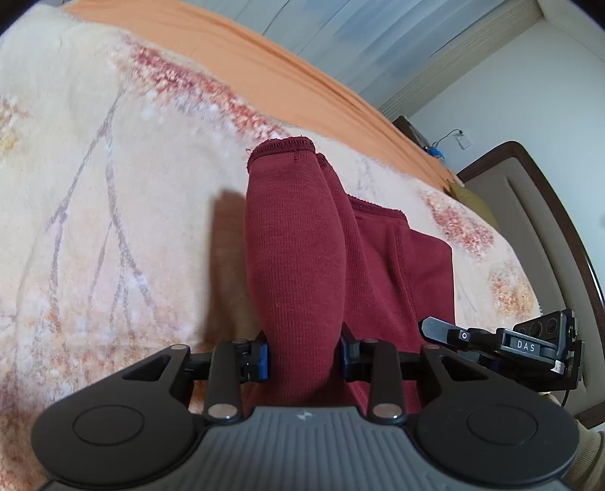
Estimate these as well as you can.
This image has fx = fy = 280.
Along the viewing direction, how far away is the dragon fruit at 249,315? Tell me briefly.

I'd need a view that shows the dragon fruit, and this one doesn't.

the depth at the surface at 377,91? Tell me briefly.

Close to 207.2 centimeters.

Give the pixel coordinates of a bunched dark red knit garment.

299,242

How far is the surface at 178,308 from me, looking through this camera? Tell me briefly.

The surface at 178,308 sits about 15.6 centimeters away.

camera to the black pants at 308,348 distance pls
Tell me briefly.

This photo doesn't show any black pants.

